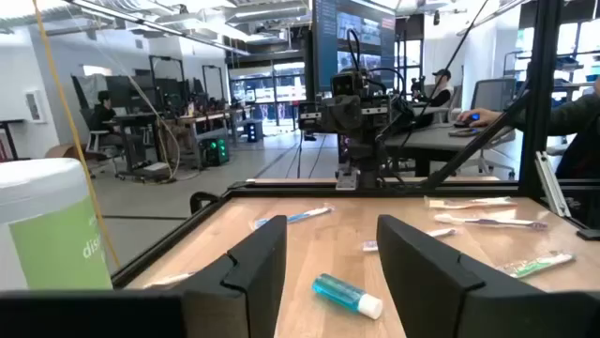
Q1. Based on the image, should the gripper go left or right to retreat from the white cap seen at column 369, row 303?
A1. left

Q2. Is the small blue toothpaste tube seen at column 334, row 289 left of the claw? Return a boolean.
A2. false

